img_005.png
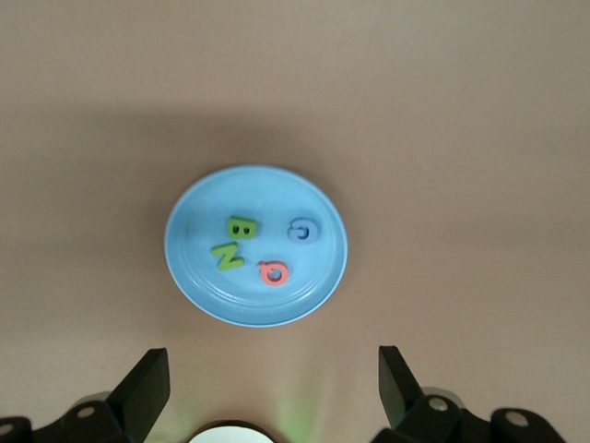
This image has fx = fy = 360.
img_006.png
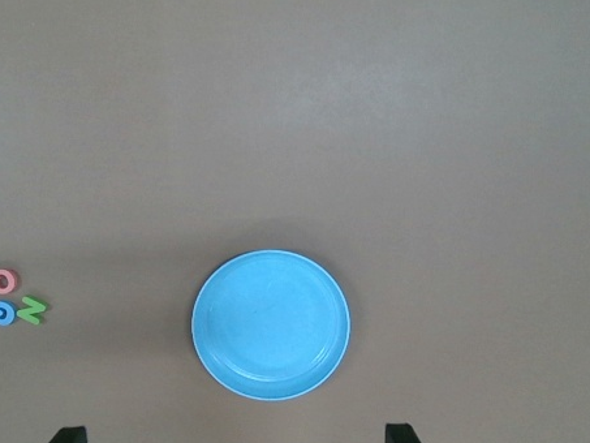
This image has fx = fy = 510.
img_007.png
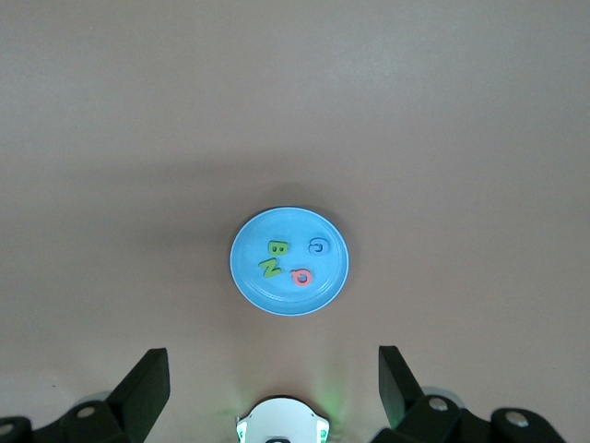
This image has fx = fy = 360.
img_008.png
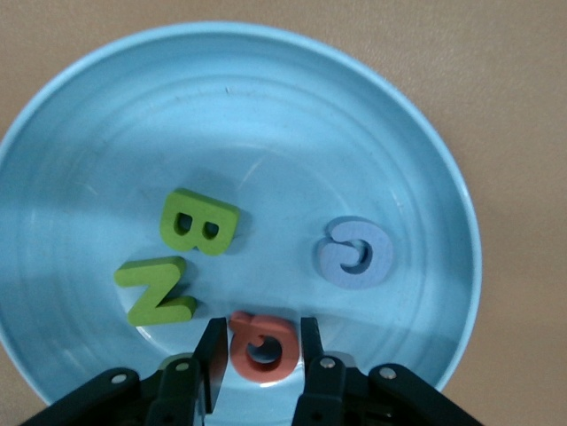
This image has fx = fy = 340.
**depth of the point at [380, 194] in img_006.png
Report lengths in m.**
0.631 meters

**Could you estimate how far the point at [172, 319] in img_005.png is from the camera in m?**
0.449 meters

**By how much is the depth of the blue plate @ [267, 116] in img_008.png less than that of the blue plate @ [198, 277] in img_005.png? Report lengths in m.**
0.281 meters

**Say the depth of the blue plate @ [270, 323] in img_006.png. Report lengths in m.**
0.640 meters

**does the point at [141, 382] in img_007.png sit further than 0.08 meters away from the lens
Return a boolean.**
true

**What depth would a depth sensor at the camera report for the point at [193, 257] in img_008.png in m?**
0.152 meters

